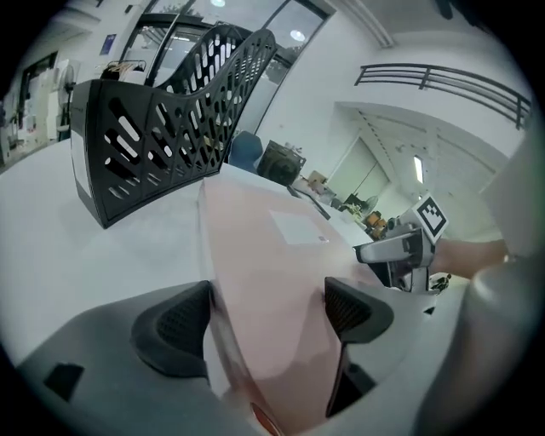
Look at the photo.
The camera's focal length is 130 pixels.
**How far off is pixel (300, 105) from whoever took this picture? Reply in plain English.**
In this image, the depth of pixel (300, 105) is roughly 2.10m.

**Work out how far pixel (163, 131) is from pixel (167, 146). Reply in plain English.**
Between pixel (163, 131) and pixel (167, 146), the distance is 0.02m.

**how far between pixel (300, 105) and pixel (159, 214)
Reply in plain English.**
The actual distance between pixel (300, 105) and pixel (159, 214) is close to 3.14m.

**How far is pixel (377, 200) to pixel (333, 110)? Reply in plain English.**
The distance from pixel (377, 200) to pixel (333, 110) is 2.53m.

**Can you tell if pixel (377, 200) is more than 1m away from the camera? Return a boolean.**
true

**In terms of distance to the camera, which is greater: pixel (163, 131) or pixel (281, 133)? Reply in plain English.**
Of pixel (163, 131) and pixel (281, 133), the one with the larger depth is pixel (281, 133).

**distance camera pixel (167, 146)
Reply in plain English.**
Relative to the camera, pixel (167, 146) sits at a depth of 0.12m.

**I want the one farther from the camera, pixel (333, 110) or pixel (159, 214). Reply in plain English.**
Seen from the camera, of pixel (333, 110) and pixel (159, 214) the further one is pixel (333, 110).

